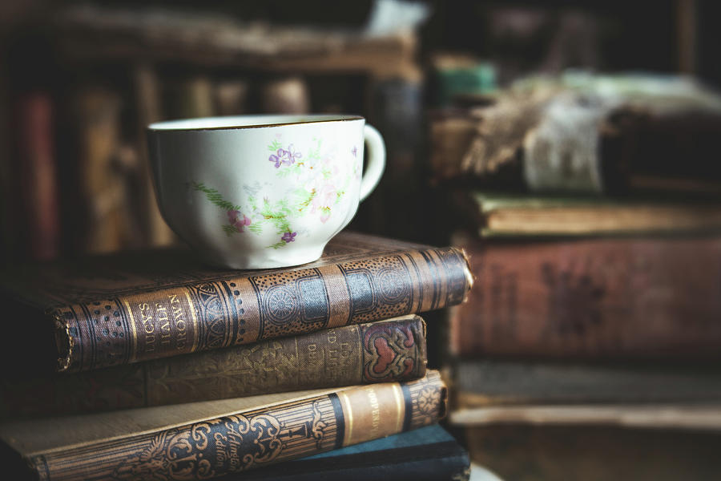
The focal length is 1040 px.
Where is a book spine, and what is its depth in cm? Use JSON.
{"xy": [256, 309], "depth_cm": 46.5}
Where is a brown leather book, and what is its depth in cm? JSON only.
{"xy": [36, 178], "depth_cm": 91.3}
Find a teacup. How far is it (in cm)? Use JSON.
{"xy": [262, 183], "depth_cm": 46.9}
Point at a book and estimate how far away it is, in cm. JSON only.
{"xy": [145, 119], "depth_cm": 90.7}
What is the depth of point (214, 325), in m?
0.459
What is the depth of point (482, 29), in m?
1.221
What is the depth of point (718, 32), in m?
1.129
